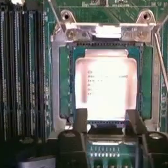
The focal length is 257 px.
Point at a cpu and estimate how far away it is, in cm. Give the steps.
Position in the image: (101, 86)
Edges: (105, 49), (105, 121)
Size in the image = 121 − 49 = 72 px
True size ≈ 5.1 cm
Depth = focal length × true size / size in the image = 257 × 5.1 / 72 = 18.2 cm
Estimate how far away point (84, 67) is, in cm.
17.7
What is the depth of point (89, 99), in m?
0.18
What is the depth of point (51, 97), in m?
0.19
